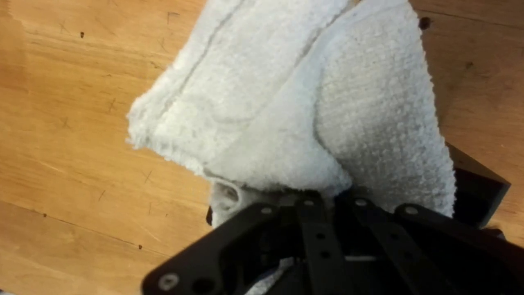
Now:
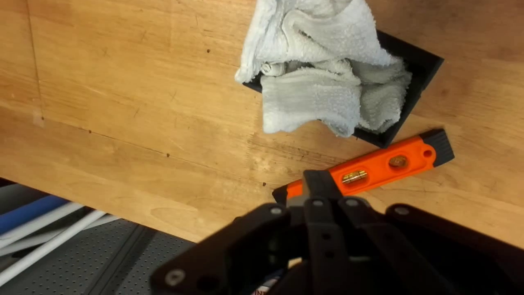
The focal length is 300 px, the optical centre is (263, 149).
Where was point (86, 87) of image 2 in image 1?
[42, 162]
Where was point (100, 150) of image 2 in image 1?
[57, 238]
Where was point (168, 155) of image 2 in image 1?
[140, 246]
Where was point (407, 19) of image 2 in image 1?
[446, 92]
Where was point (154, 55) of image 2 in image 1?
[125, 127]
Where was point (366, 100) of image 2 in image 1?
hidden
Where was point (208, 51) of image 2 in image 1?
hidden
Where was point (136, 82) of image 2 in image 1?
[103, 158]
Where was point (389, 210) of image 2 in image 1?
on the gripper
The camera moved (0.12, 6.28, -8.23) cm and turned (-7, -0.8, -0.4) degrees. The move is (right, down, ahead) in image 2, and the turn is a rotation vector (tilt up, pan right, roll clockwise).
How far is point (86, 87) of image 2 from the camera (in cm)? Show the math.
Match in image 1: (42, 162)
Lens distortion: small
Without the rotation = (42, 162) rotated by (7, 0.8, 0.4) degrees = (48, 124)
Parallax in x = 48 − 86 = -38 px
Pixels from centre = 48 − 263 = -215 px
Depth = (focal length × move right − pixels from centre × move ahead) / parallax = (300 × 0.12 − (-215) × (-8.23)) / (-38) = (36 − 1769.45) / (-38) = -1733.45 / (-38) = 45.6 cm
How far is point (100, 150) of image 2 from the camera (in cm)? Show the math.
Match in image 1: (57, 238)
Lens distortion: small
Without the rotation = (57, 238) rotated by (7, 0.8, 0.4) degrees = (68, 197)
Parallax in y = 197 − 150 = 47 px
Pixels from centre = 197 − 149 = 48 px
Depth = (focal length × move down − pixels from centre × move ahead) / parallax = (300 × 6.28 − 48 × (-8.23)) / 47 = (1884 − (-395.04)) / 47 = 2279.04 / 47 = 48.5 cm
